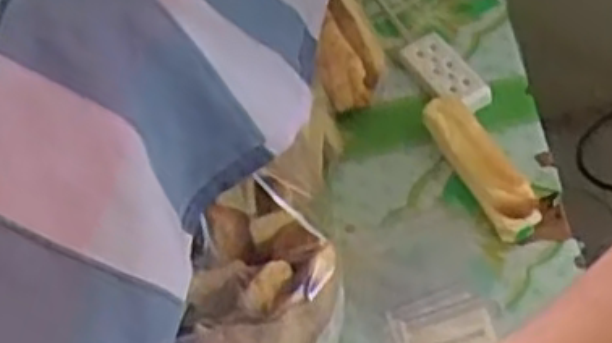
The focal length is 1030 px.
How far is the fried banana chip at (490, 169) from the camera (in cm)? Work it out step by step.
Endpoints: (435, 97), (530, 233)
Actual span ~ 14.4 cm
Span in the image = sqrt((530 - 435)**2 + (233 - 97)**2) = 166 px
Distance = focal length * actual span / span in the image = 1030 * 14.4 / 166 = 89.3 cm
